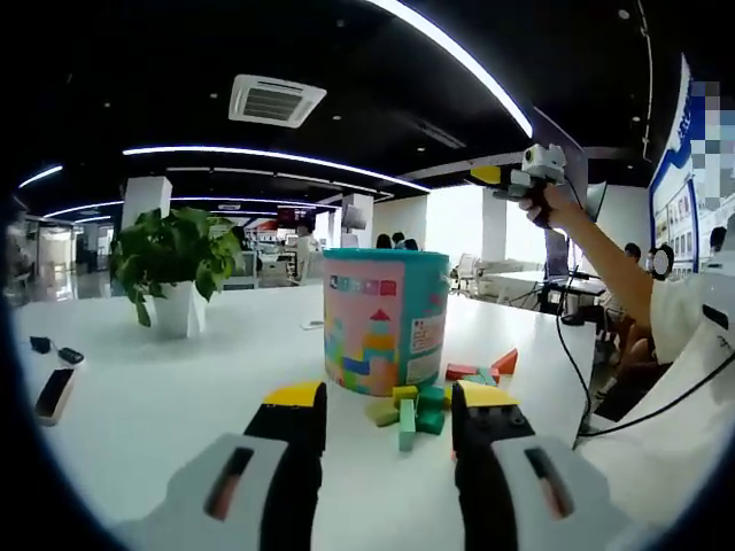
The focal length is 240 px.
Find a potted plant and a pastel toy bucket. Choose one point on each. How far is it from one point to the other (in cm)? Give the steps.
Potted plant: pixel (177, 243), depth ≈ 33.6 cm
Pastel toy bucket: pixel (386, 295), depth ≈ 29.5 cm
Gap across the image ≈ 40.7 cm
Depth gap = 33.6 - 29.5 = 4.1 cm
Straight-line distance = sqrt(gap across the image^2 + depth gap^2) = sqrt(40.7^2 + 4.1^2) = 40.9 cm
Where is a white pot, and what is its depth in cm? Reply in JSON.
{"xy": [179, 312], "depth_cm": 39.8}
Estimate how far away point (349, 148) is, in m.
4.034
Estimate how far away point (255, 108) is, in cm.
187.4
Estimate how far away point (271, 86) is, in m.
1.558
